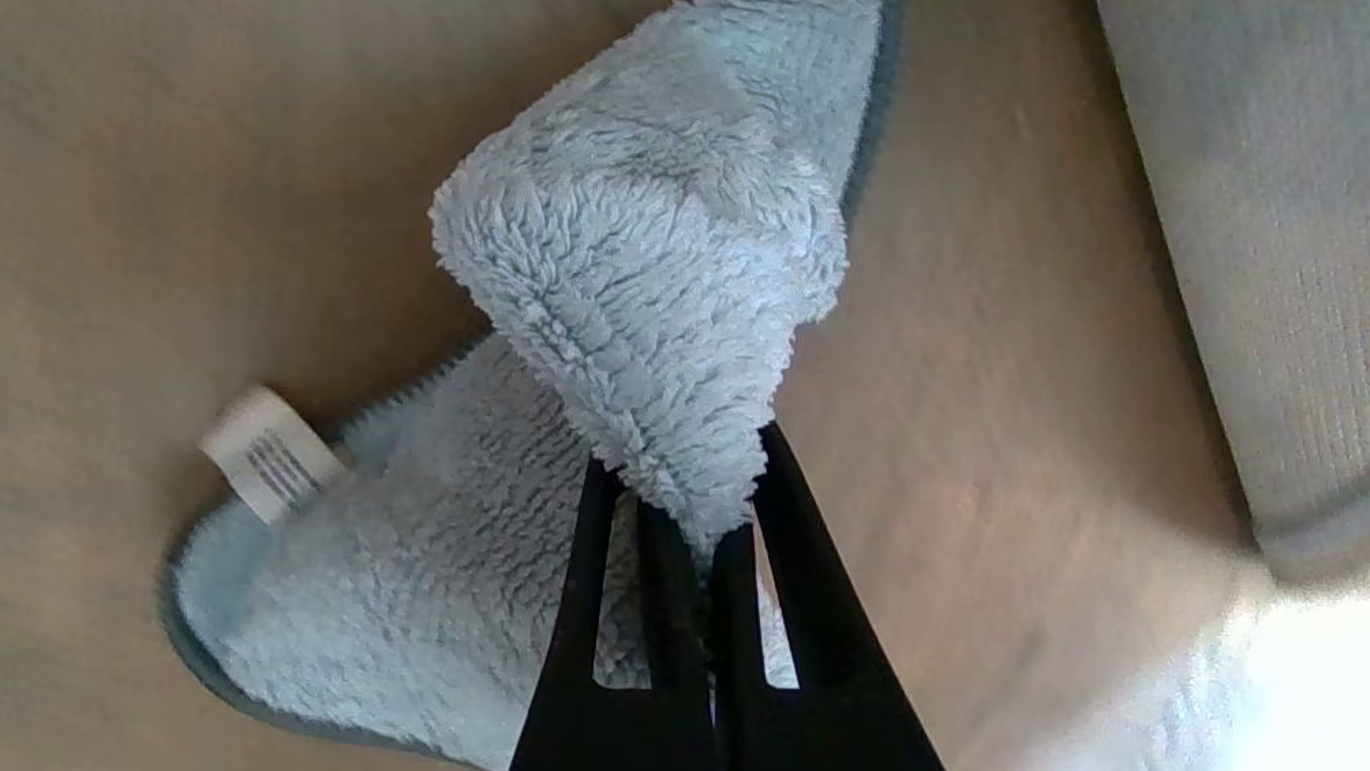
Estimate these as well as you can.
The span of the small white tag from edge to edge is 0.026 meters.
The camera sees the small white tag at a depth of 0.192 meters.
